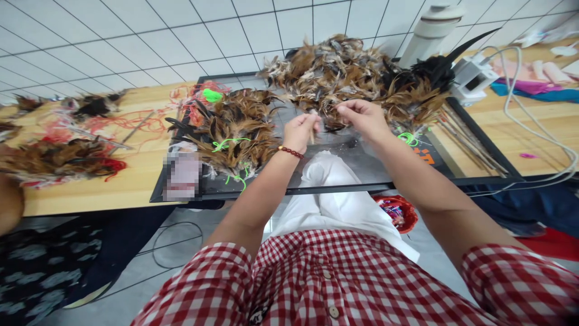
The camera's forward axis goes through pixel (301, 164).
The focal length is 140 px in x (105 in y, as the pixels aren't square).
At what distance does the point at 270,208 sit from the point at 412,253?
0.392 metres

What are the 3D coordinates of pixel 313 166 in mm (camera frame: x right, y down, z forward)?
(42, 11, 497)

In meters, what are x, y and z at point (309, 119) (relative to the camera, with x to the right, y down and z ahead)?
(0.017, -0.120, 0.290)

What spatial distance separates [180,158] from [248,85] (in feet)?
1.524

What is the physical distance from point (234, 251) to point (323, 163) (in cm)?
35.2

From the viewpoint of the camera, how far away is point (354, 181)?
43.3cm

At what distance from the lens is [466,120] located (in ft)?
1.194

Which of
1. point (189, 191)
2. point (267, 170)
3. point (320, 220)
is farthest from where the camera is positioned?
point (320, 220)

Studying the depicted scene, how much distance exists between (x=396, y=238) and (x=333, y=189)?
26.3cm

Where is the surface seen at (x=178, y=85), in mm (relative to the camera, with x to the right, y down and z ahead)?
(-451, -384, 526)

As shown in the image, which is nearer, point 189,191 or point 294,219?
point 189,191

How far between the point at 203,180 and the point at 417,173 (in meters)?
0.468

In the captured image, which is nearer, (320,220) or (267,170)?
(267,170)

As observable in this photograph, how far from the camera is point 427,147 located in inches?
13.57

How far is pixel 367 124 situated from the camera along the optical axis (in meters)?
0.263

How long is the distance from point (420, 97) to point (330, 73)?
242mm

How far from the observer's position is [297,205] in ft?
1.606

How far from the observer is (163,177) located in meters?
0.335

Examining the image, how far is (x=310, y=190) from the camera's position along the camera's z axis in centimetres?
31.1

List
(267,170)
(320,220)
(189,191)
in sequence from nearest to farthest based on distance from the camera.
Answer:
(267,170) → (189,191) → (320,220)

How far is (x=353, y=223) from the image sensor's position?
0.377 m

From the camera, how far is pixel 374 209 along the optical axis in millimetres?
412
